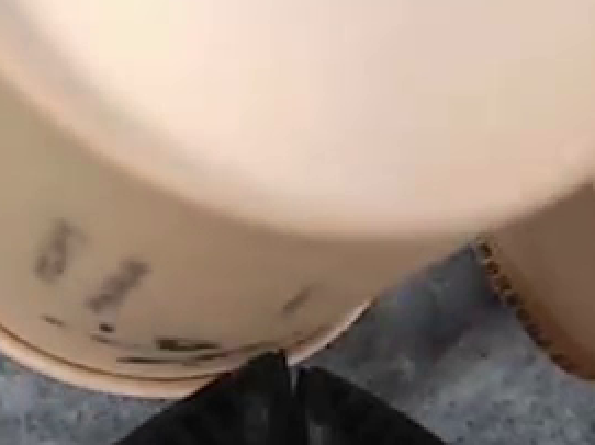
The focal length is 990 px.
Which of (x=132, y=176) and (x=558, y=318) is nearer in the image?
(x=132, y=176)

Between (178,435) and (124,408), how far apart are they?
29 millimetres

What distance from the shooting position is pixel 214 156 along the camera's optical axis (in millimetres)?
63

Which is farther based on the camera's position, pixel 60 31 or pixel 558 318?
pixel 558 318

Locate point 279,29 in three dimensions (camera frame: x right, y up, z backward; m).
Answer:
(-0.001, 0.013, -0.066)

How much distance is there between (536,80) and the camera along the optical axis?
6.9 centimetres

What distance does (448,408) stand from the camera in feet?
0.496

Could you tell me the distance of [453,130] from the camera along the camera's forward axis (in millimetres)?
68

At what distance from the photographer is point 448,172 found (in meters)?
0.068

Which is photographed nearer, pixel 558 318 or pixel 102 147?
pixel 102 147

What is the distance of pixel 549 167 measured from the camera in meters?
0.069

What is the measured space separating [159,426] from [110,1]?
0.065 metres

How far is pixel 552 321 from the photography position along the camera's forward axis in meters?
0.136

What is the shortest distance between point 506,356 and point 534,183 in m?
0.090

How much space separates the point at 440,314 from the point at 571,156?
0.085 m

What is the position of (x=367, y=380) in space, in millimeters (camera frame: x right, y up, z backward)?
(11, -24, -149)

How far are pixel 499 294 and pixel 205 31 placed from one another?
10.1 centimetres

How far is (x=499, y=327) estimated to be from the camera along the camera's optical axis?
154mm

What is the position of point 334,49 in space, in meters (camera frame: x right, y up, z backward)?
(0.003, 0.012, -0.066)

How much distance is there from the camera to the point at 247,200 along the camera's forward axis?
2.53 inches
